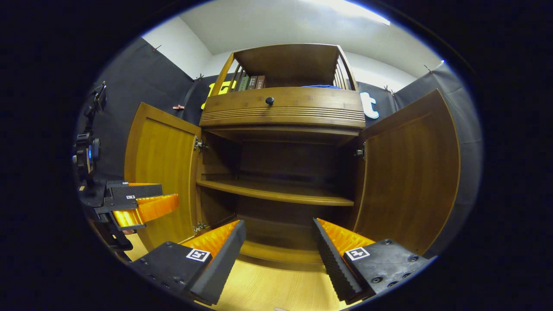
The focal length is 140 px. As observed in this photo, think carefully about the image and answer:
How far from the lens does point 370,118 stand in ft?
2.810

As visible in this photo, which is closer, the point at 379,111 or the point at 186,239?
the point at 186,239

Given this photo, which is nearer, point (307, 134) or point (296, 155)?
point (307, 134)

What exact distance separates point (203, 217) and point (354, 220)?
0.559 meters

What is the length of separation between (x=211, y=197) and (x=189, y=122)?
2.532 ft

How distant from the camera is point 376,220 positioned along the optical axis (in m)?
0.217

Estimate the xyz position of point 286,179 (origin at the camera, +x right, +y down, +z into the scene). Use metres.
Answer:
(0.048, 0.120, 0.701)

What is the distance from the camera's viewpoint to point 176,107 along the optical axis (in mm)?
857

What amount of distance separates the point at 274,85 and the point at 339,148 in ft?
2.097

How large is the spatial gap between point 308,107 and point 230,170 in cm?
50.1

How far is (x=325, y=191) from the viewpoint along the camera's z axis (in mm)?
523

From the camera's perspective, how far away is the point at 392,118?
0.191 m

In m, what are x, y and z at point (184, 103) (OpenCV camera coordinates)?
(-0.822, -0.552, 0.928)

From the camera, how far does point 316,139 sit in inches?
20.12

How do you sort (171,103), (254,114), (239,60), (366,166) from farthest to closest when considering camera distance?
1. (171,103)
2. (239,60)
3. (254,114)
4. (366,166)

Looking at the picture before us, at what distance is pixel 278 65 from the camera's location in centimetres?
66.1

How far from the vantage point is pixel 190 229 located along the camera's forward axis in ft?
1.285

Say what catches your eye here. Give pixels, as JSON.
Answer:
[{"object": "pale wooden floor", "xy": [268, 287]}]
